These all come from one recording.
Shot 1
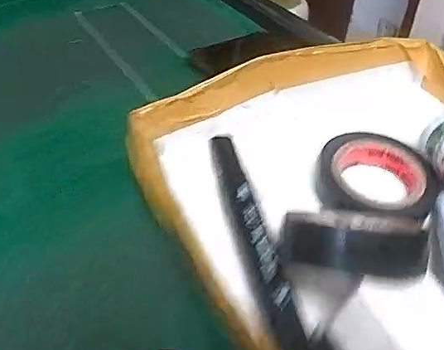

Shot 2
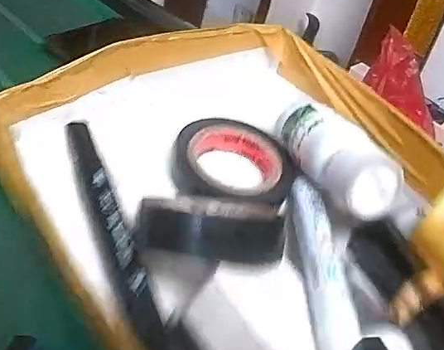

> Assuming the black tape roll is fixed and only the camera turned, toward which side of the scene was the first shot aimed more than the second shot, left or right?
left
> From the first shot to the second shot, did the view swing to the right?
yes
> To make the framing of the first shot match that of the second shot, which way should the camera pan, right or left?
right
